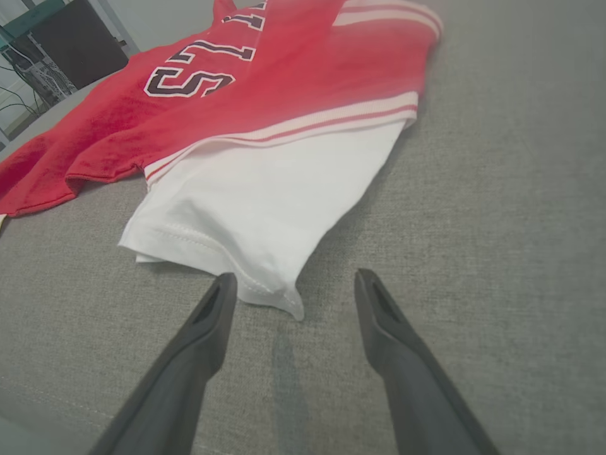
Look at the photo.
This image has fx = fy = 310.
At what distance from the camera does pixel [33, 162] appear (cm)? That's 27.1 cm.
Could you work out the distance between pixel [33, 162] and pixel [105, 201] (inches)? ~5.3 in
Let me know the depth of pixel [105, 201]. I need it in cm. That's 21.0 cm.
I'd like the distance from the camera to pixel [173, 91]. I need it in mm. It's 232 mm away.
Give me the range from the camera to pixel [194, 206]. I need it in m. About 0.136 m.
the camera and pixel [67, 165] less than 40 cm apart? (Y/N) Y
